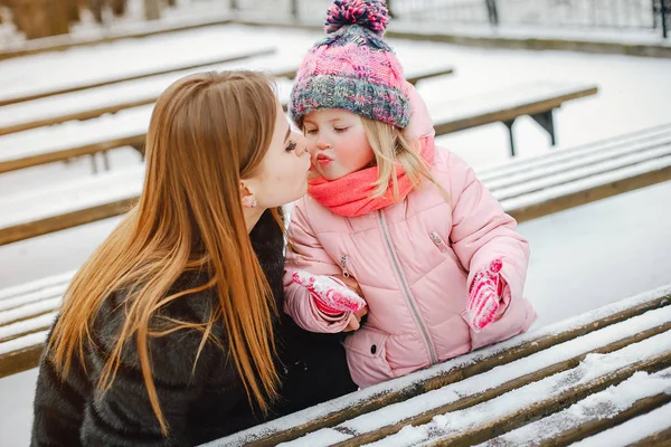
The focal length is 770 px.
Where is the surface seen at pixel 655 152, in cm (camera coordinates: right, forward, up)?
(142, 339, 31)

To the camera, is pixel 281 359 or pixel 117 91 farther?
pixel 117 91

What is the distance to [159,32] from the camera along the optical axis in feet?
37.0

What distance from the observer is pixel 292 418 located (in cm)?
162

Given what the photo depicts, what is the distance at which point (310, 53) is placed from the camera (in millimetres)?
2035

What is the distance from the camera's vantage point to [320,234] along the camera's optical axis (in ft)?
6.62

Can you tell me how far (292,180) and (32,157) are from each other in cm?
275

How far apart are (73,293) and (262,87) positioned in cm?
62

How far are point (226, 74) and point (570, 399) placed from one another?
100 centimetres

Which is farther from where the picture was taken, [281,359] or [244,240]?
[281,359]

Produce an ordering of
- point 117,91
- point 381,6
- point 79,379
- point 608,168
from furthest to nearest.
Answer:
1. point 117,91
2. point 608,168
3. point 381,6
4. point 79,379

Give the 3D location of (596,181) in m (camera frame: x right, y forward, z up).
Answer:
(1.08, 3.16, 0.17)

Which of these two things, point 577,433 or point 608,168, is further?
point 608,168

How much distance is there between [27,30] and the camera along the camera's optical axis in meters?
13.7

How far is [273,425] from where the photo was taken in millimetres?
1605

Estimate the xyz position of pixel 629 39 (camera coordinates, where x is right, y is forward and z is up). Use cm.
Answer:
(262, 684, 164)

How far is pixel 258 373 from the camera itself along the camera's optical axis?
182cm

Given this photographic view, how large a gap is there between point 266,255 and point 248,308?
0.20m

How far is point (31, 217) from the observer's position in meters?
3.22

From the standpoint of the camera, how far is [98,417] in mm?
1589

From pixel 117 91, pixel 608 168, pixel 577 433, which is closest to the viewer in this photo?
pixel 577 433

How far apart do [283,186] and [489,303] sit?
53cm

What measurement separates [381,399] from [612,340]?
0.53 metres
